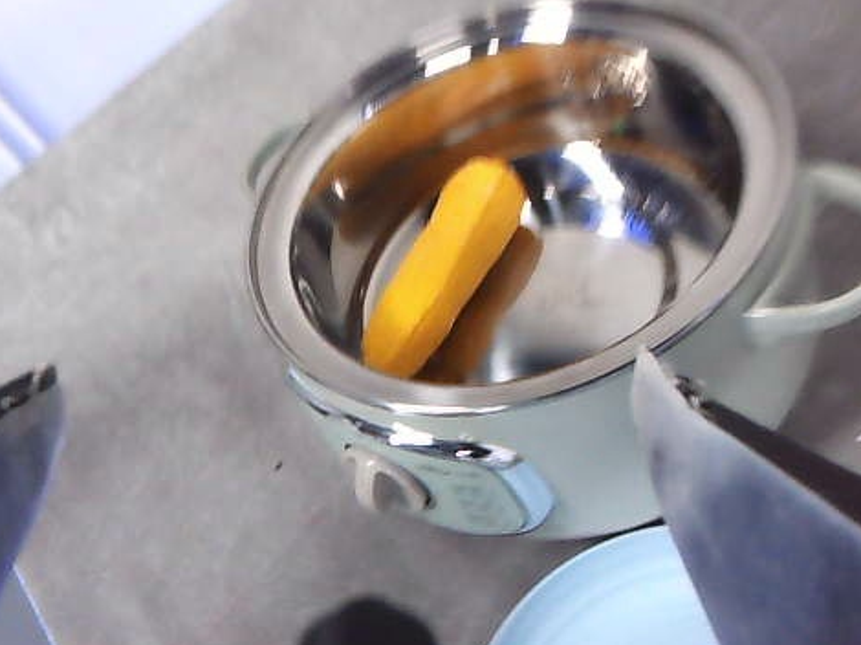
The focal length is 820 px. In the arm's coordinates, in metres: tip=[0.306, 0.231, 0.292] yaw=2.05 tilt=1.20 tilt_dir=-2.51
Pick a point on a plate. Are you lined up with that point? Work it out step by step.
Plate: at (607, 616)
Where the gripper would land if lowered vertically: below the image
Gap right in the image ≈ 0.015 m
Gap up in the image ≈ 0.057 m
Image right, in the arm's axes = (cos(yaw), sin(yaw)) = (cos(2.05), sin(2.05)) = (-0.461, 0.887)
Image up, in the arm's axes = (-sin(yaw), cos(yaw)) = (-0.887, -0.461)
Move = gap right · image right + gap up · image up = 0.015 · (-0.461, 0.887) + 0.057 · (-0.887, -0.461) = (-0.057, -0.013) m
Goal = tip + move = (0.306, 0.231) + (-0.057, -0.013) = (0.249, 0.218) m
Length of the move = √((-0.057)² + (-0.013)²) = 0.058 m
Lined up (within 0.02 m)? 0.058 ≥ 0.02, so no
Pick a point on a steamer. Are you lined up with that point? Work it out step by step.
Steamer: at (561, 460)
Where the gripper would land if lowered vertically: below the image
Gap right in the image ≈ 0.015 m
Gap up in the image ≈ 0.081 m
Image right, in the arm's axes = (cos(yaw), sin(yaw)) = (cos(2.05), sin(2.05)) = (-0.461, 0.887)
Image up, in the arm's axes = (-sin(yaw), cos(yaw)) = (-0.887, -0.461)
Move = gap right · image right + gap up · image up = 0.015 · (-0.461, 0.887) + 0.081 · (-0.887, -0.461) = (-0.079, -0.024) m
Goal = tip + move = (0.306, 0.231) + (-0.079, -0.024) = (0.227, 0.207) m
Length of the move = √((-0.079)² + (-0.024)²) = 0.083 m
Lined up (within 0.02 m)? 0.083 ≥ 0.02, so no
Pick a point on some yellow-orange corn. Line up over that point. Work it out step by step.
Yellow-orange corn: at (447, 264)
Where the gripper would land if lowered vertically: below the image
Gap right in the image ≈ -0.021 m
Gap up in the image ≈ 0.201 m
Image right, in the arm's axes = (cos(yaw), sin(yaw)) = (cos(2.05), sin(2.05)) = (-0.461, 0.887)
Image up, in the arm's axes = (-sin(yaw), cos(yaw)) = (-0.887, -0.461)
Move = gap right · image right + gap up · image up = -0.021 · (-0.461, 0.887) + 0.201 · (-0.887, -0.461) = (-0.169, -0.111) m
Goal = tip + move = (0.306, 0.231) + (-0.169, -0.111) = (0.137, 0.120) m
Length of the move = √((-0.169)² + (-0.111)²) = 0.202 m
Lined up before the move (within 0.02 m)? 0.202 ≥ 0.02, so no
